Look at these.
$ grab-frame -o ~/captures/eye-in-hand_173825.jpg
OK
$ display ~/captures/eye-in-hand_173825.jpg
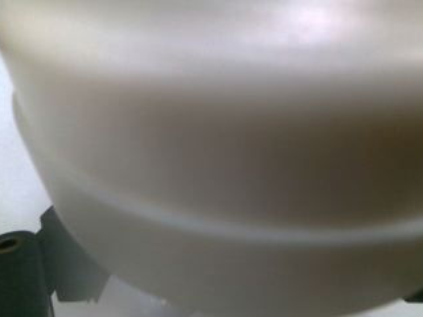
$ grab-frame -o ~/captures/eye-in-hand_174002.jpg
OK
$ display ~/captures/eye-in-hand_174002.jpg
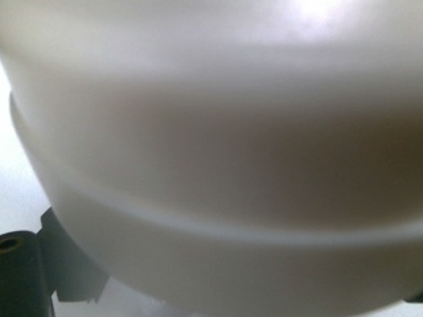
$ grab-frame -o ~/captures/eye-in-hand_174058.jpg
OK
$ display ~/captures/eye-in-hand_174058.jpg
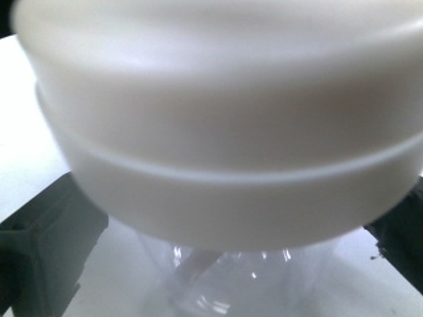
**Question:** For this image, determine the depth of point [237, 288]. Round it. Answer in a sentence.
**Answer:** The range from the camera to point [237, 288] is 13 centimeters.

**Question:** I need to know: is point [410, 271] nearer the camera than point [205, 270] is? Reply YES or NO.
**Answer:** YES.

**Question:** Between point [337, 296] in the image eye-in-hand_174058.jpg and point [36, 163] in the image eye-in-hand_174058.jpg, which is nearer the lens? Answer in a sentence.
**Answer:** Out of point [36, 163] in the image eye-in-hand_174058.jpg and point [337, 296] in the image eye-in-hand_174058.jpg, closest to the camera is point [337, 296] in the image eye-in-hand_174058.jpg.

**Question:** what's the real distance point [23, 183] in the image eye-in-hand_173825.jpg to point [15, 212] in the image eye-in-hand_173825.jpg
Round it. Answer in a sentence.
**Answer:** A string stretched from point [23, 183] in the image eye-in-hand_173825.jpg to point [15, 212] in the image eye-in-hand_173825.jpg would measure 2 centimeters.

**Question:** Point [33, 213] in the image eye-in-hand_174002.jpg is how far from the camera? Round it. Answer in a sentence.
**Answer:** In camera coordinates, point [33, 213] in the image eye-in-hand_174002.jpg has a depth of 15 centimeters.

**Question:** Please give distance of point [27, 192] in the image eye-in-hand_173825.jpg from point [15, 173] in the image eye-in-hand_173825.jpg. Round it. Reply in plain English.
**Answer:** Straight-line distance, point [27, 192] in the image eye-in-hand_173825.jpg to point [15, 173] in the image eye-in-hand_173825.jpg: 2 centimeters.

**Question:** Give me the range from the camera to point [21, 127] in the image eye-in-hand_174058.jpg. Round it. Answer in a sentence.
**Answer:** Point [21, 127] in the image eye-in-hand_174058.jpg sits 22 centimeters from the camera.

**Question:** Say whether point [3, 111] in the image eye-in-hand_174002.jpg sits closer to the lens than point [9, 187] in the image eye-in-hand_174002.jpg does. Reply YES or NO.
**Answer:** NO.

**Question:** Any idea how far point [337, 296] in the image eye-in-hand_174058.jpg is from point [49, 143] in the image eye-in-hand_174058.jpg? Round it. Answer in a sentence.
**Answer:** In the real scene, point [337, 296] in the image eye-in-hand_174058.jpg and point [49, 143] in the image eye-in-hand_174058.jpg are separated by 20 centimeters, point to point.

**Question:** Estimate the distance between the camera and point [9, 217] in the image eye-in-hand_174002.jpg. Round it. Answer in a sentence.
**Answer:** Point [9, 217] in the image eye-in-hand_174002.jpg appears at a camera distance of 15 centimeters.

